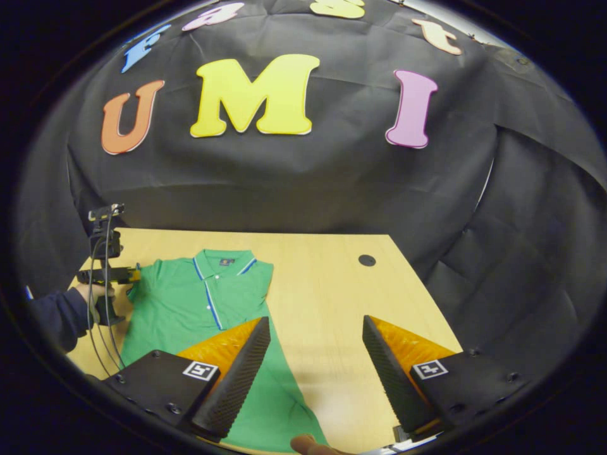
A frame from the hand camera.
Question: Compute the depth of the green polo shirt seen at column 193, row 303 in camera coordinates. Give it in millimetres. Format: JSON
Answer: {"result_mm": 376}

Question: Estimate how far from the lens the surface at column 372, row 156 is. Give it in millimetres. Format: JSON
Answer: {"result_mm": 541}

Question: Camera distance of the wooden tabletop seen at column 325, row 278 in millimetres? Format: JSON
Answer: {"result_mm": 505}

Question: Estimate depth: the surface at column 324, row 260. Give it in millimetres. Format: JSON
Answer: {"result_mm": 572}

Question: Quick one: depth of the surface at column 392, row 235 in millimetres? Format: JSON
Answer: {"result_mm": 728}

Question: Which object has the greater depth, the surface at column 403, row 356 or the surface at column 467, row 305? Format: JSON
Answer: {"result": "surface at column 467, row 305"}

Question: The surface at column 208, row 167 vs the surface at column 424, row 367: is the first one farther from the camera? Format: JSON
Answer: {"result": true}

